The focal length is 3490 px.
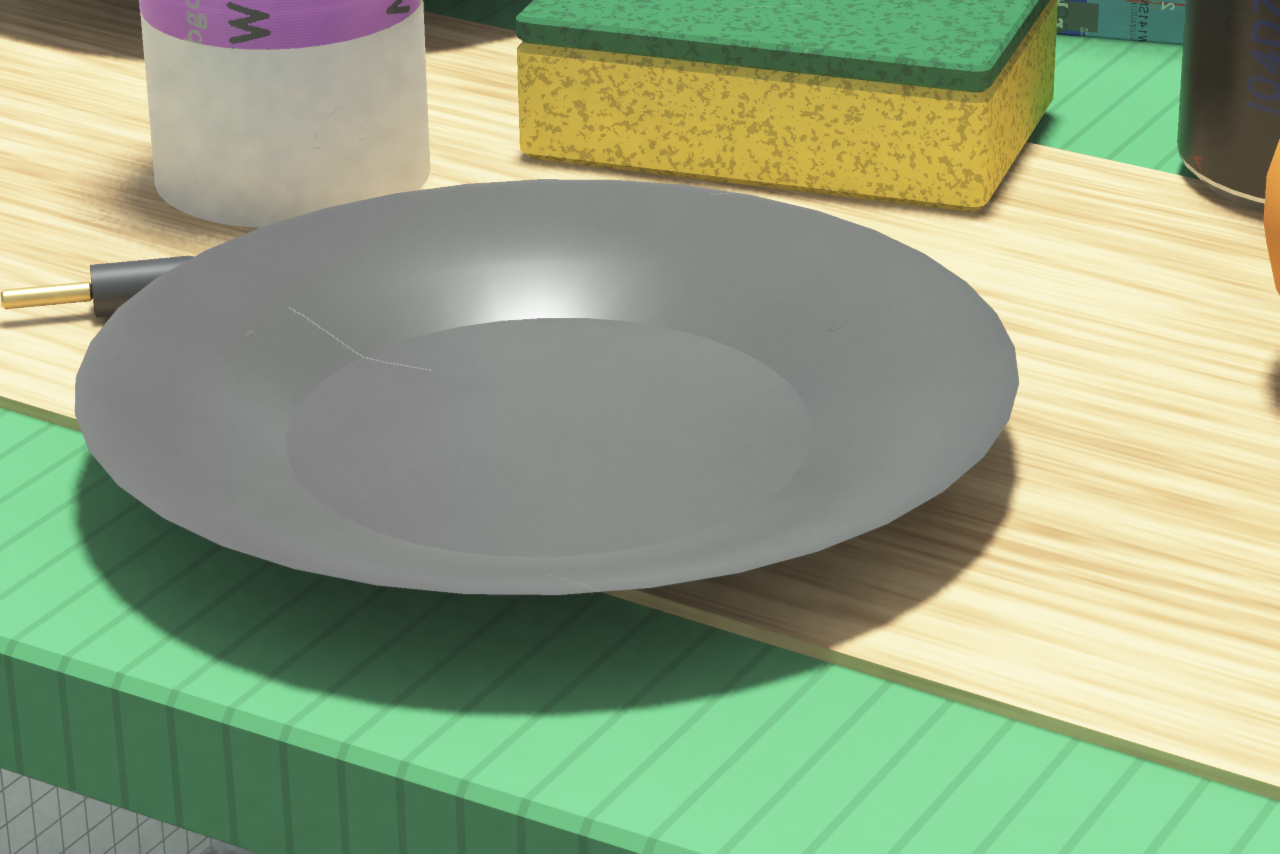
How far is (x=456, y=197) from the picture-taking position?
70.4 centimetres

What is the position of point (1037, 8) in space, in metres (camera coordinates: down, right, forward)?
(-0.091, 0.086, 0.758)

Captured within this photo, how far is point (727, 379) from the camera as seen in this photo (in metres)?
0.658

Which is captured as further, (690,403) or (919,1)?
(919,1)

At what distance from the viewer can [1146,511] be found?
2.027ft

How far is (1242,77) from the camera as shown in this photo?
721 millimetres

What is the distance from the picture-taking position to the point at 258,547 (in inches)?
22.58

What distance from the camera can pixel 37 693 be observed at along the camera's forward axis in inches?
23.13

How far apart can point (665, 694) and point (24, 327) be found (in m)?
0.187

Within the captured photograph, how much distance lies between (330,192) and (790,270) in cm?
10.9

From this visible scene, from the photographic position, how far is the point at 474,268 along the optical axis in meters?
0.690

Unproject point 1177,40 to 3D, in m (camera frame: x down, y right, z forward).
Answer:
(-0.092, 0.128, 0.829)

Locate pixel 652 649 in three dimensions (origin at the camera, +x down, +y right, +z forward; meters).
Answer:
(0.037, 0.002, 0.582)

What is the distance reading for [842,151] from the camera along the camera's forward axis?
29.07 inches

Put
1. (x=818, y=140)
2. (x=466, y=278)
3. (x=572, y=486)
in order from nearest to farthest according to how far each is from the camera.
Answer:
(x=572, y=486), (x=466, y=278), (x=818, y=140)

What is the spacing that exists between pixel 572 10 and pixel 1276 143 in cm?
15.3

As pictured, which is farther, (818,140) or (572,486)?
(818,140)

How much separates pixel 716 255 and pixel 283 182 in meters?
0.100

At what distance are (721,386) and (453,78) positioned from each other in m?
0.181

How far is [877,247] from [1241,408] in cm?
7.8

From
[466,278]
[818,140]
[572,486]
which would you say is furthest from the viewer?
[818,140]

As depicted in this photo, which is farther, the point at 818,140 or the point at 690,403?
the point at 818,140

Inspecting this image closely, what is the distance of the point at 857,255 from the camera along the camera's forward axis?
26.73 inches
